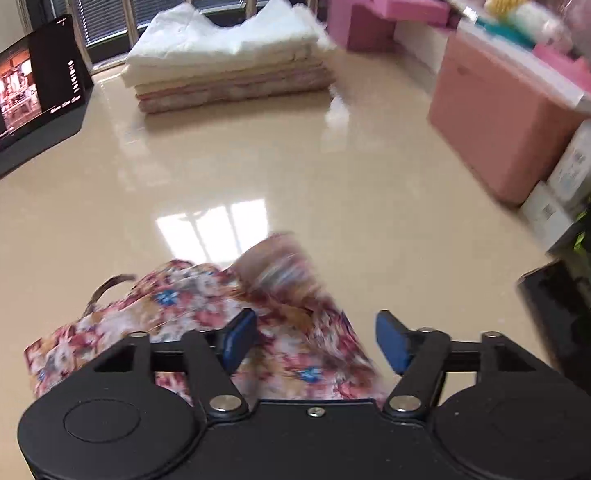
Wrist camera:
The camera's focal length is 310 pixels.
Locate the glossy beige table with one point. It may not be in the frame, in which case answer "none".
(308, 167)

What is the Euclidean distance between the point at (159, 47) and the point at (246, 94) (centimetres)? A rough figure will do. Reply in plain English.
Close to 14 centimeters.

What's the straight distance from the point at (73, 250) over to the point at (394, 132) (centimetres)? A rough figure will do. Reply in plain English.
Straight line: 37 centimeters.

